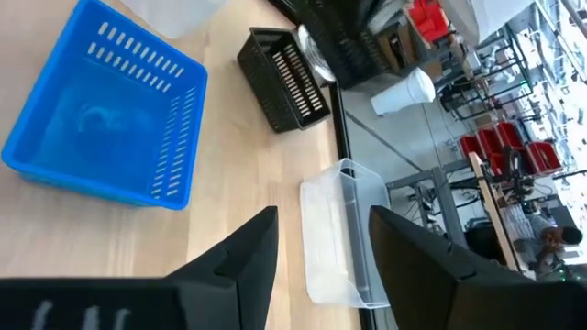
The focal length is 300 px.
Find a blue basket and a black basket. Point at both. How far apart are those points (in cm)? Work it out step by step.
Blue basket: at (103, 141), depth ≈ 25.4 cm
Black basket: at (263, 59), depth ≈ 39.1 cm
Difference across the image ≈ 17.3 cm
Depth difference = 39.1 - 25.4 = 13.7 cm
Straight-line distance = √(difference across the image² + depth difference²) = √(17.3² + 13.7²) = 22.1 cm
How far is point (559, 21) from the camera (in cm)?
411.7
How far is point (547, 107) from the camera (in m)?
4.01
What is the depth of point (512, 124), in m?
4.29
